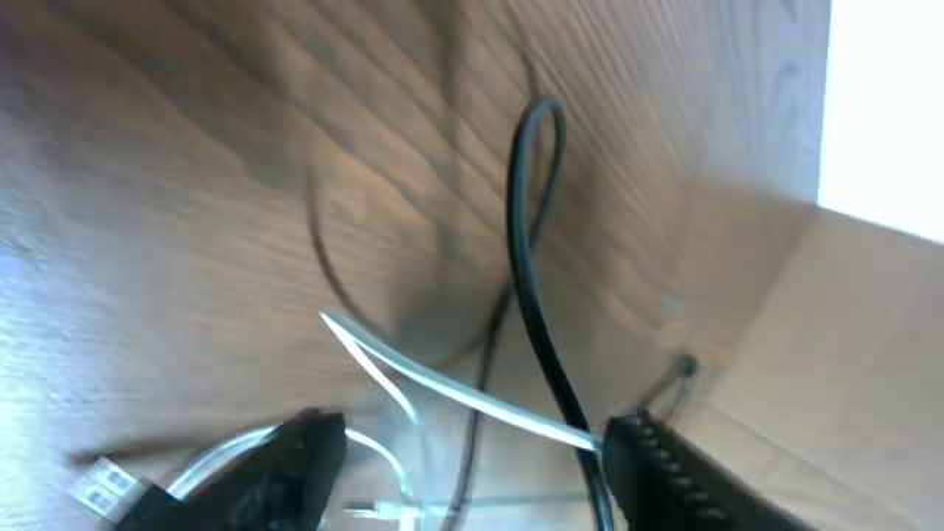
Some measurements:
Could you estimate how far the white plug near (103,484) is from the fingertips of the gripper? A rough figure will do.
12 cm
